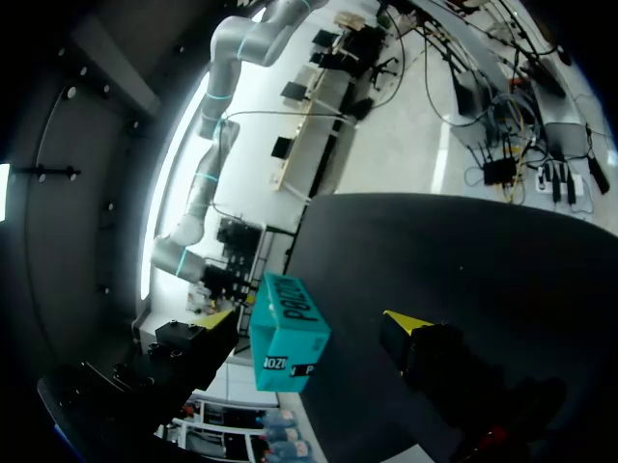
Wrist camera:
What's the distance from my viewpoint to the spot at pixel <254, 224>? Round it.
It's about 2.9 m away.
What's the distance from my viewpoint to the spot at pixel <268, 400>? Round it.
It's about 2.3 m away.
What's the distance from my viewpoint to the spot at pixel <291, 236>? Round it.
It's about 3.4 m away.
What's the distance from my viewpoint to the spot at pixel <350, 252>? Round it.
It's about 0.6 m away.
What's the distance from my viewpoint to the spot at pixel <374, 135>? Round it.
It's about 2.1 m away.
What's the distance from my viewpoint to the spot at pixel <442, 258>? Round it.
It's about 0.3 m away.
